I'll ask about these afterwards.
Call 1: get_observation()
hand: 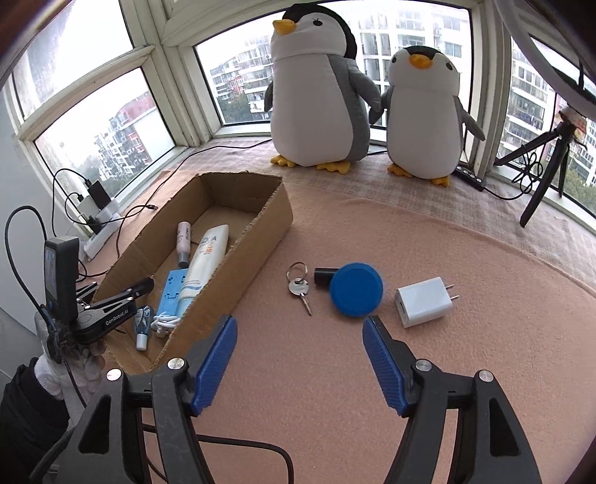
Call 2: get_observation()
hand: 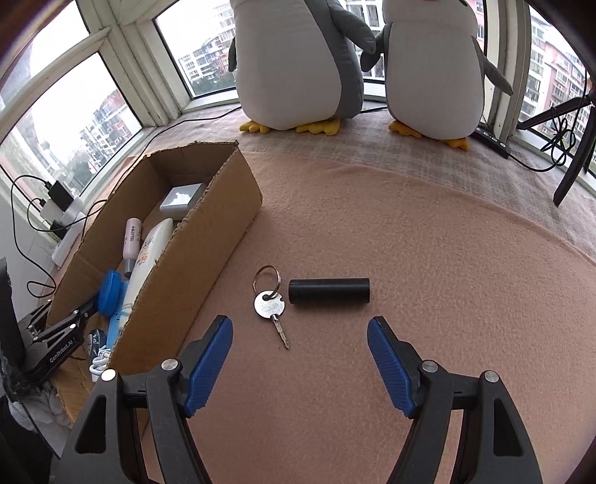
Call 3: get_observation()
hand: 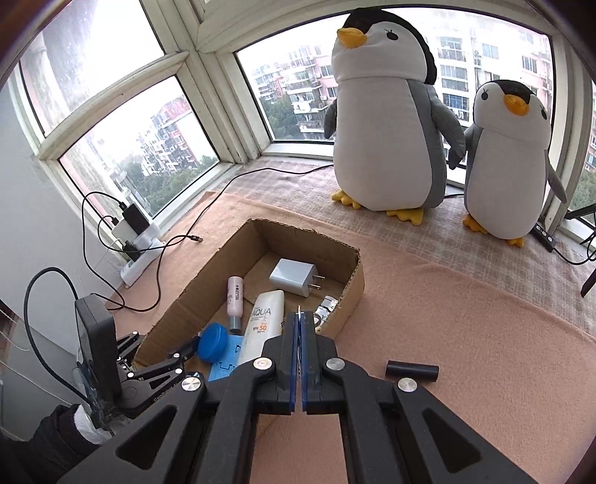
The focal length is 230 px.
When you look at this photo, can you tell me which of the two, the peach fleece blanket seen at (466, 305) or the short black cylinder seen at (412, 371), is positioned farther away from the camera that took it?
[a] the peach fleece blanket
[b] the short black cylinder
a
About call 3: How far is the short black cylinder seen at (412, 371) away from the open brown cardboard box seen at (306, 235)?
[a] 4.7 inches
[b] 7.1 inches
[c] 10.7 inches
b
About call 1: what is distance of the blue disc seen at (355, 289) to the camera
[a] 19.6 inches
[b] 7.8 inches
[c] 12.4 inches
b
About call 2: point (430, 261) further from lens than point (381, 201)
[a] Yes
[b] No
b
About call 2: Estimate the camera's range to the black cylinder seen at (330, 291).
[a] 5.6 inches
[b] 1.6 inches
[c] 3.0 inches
a
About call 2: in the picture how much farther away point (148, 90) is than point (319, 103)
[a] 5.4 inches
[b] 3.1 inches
a
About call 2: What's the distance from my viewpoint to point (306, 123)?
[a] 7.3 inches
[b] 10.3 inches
b
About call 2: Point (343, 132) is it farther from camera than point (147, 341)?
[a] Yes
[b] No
a
